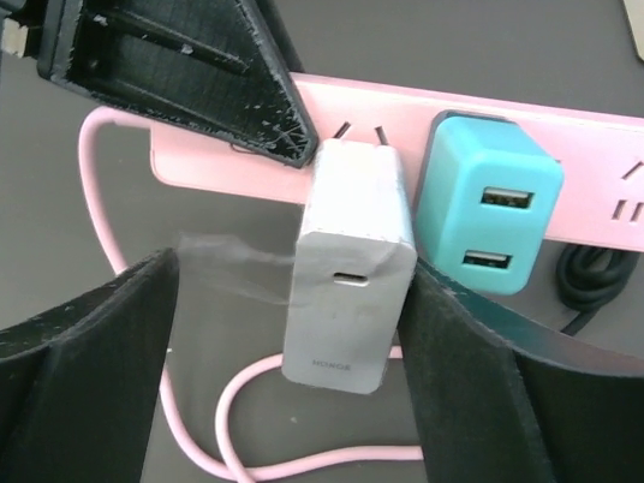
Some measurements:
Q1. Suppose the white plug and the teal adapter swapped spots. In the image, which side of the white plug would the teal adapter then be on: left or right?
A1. left

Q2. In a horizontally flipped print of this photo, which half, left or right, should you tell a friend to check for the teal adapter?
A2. left

